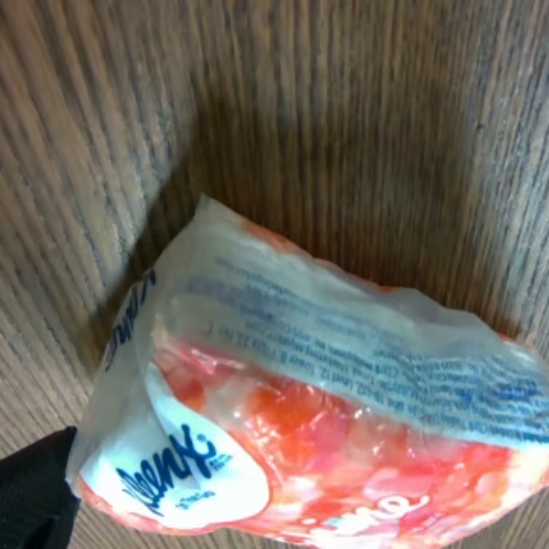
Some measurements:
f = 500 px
> Estimate the distance between the camera and the colourful snack packet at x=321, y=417. Report lengths in centimeters. Reply in plain English.
Depth: 6.8 cm.
> to point at the colourful snack packet how must the gripper move in left right and up down
Report lengths in centimeters. Reply in plain English.
0.0 cm to the right and 2.5 cm up to line up with the colourful snack packet.
